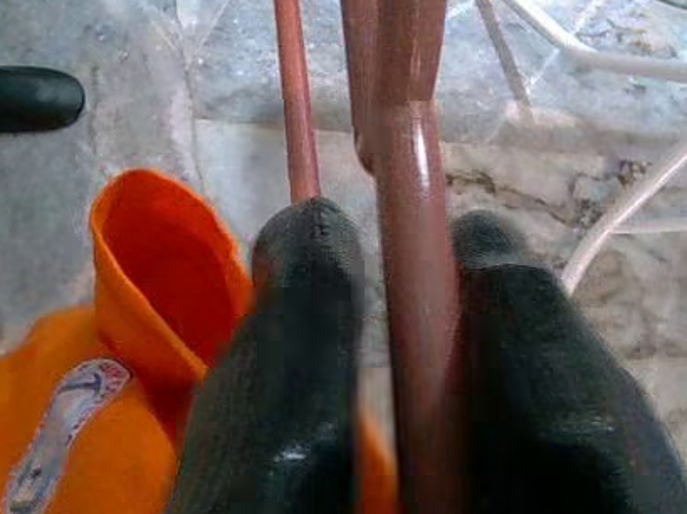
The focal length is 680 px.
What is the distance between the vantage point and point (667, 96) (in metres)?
1.083

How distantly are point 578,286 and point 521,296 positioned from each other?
0.953 m

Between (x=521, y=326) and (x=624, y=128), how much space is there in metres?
1.075

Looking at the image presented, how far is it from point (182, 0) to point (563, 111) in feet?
1.850

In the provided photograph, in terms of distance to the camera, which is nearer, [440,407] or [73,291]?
[440,407]

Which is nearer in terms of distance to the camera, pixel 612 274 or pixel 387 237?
pixel 387 237

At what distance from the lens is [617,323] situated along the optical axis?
0.988 meters

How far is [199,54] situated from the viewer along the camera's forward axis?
785mm

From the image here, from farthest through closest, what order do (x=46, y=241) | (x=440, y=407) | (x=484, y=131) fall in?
(x=484, y=131)
(x=46, y=241)
(x=440, y=407)

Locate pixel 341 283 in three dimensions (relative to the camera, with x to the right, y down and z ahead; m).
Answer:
(0.000, 0.003, 0.075)

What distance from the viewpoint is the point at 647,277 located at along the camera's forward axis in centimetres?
102.0

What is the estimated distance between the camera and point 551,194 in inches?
38.30

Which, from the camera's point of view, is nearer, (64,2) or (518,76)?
(64,2)

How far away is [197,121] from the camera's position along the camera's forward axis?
30.47 inches

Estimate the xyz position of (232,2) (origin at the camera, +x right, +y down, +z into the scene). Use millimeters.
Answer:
(-135, -309, 810)

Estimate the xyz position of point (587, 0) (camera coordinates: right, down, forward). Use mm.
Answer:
(379, -399, 1042)

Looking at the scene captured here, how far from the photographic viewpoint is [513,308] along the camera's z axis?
0.070 metres

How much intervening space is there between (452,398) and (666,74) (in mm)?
822

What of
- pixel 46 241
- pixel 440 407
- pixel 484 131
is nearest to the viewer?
pixel 440 407

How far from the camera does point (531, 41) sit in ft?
3.249

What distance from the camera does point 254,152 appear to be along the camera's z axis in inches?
31.36

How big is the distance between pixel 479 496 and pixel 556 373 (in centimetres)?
1.5

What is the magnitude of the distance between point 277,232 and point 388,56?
0.087 feet
